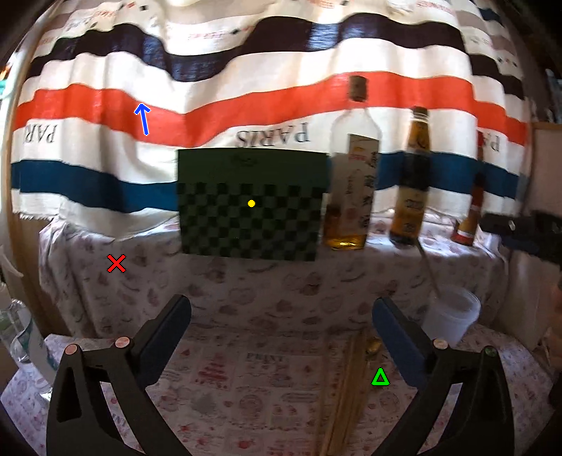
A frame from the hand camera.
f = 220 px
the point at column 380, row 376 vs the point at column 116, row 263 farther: point at column 116, row 263
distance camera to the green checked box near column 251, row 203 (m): 0.24
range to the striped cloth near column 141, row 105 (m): 0.24
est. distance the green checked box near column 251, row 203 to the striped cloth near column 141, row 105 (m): 0.25
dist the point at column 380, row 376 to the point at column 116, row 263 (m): 0.46
